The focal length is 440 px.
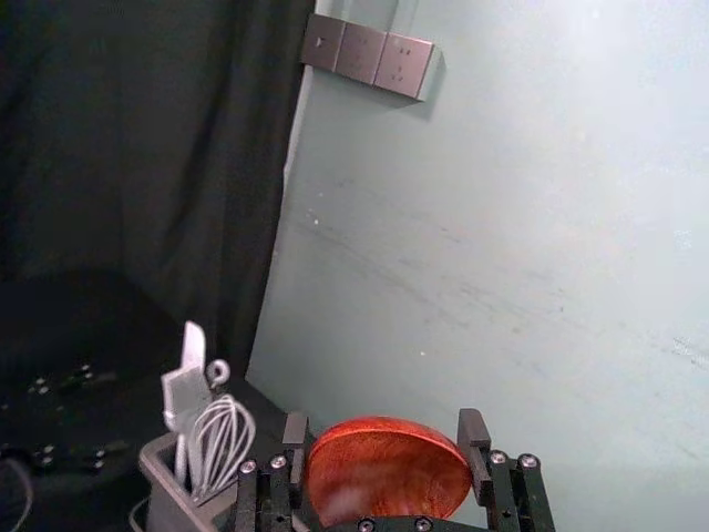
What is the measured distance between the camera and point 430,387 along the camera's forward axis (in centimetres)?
85.1

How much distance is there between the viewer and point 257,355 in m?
1.111

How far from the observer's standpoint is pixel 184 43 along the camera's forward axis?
716 millimetres

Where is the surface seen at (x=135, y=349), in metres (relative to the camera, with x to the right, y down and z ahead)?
(-0.348, 0.132, 0.691)

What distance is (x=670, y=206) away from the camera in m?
0.588

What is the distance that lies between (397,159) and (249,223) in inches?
13.67

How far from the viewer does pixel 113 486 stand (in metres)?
0.483

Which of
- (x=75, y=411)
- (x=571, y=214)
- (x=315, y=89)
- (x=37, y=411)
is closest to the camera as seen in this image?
(x=37, y=411)

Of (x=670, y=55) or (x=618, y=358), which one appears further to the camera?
(x=618, y=358)

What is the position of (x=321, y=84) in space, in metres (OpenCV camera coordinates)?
(-0.063, -0.356, 0.851)

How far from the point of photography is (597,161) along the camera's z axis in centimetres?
62.4

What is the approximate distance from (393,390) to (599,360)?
1.283ft

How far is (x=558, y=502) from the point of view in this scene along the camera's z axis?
75.5cm

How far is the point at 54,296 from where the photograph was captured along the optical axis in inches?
29.70

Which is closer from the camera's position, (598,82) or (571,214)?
(598,82)

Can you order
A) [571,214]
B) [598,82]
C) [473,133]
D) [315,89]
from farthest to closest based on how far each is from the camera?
1. [315,89]
2. [473,133]
3. [571,214]
4. [598,82]

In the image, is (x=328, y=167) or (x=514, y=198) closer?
(x=514, y=198)

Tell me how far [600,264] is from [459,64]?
15.08 inches

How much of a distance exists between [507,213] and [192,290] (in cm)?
68.4

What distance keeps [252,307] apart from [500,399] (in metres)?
0.572

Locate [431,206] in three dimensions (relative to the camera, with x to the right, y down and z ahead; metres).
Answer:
(0.138, -0.107, 0.777)

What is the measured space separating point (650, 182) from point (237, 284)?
79.5 cm

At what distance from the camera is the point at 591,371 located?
68.5cm
